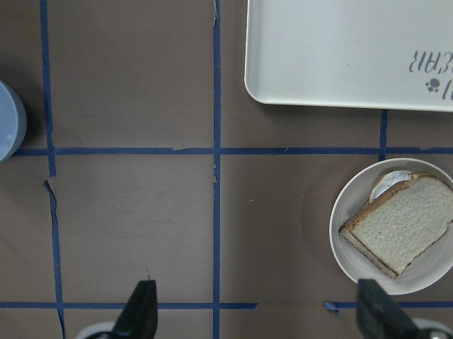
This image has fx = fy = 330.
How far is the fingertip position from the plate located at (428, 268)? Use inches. ~17.5 in
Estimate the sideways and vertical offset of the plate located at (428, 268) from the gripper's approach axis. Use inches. 11.2 in right, 4.9 in down
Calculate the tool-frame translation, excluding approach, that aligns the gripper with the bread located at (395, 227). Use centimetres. 21.6 cm right, 5.4 cm down
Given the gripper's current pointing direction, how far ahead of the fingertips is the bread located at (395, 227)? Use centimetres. ~29.0 cm
